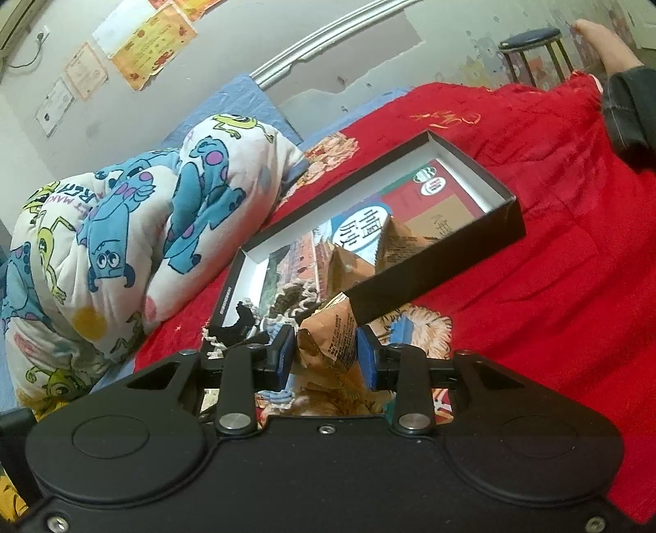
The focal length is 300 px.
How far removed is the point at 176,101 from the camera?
3.574 ft

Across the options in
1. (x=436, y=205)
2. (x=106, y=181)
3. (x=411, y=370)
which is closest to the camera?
(x=411, y=370)

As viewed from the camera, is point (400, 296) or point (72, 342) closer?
point (400, 296)

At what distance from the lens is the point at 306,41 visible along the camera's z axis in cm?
103.9

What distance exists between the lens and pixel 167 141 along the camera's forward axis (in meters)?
1.155

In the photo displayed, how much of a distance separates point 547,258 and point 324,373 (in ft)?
0.535

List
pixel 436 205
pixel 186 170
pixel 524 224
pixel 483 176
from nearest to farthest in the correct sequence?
pixel 524 224 → pixel 483 176 → pixel 436 205 → pixel 186 170

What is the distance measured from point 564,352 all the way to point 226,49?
54.99 inches

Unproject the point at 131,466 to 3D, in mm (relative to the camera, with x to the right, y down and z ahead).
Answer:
(-35, 37, 36)

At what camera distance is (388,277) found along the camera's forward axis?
212mm

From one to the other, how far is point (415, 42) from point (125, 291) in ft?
4.601

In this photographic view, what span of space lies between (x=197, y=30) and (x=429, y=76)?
104.6 cm

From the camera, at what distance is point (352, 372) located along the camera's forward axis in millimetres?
133

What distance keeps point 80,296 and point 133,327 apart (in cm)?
14.2

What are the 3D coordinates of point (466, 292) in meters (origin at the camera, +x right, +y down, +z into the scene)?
(0.096, 0.023, 0.195)

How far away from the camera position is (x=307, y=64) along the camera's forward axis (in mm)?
1090

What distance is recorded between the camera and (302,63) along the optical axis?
108.5 centimetres

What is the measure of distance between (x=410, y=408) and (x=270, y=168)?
2.013ft

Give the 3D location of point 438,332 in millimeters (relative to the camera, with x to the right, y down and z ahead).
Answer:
(74, 49, 187)

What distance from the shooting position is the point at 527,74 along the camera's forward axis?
3.305 feet

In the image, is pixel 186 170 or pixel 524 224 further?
pixel 186 170

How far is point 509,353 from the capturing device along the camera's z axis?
0.477ft

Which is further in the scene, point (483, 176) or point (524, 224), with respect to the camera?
point (483, 176)
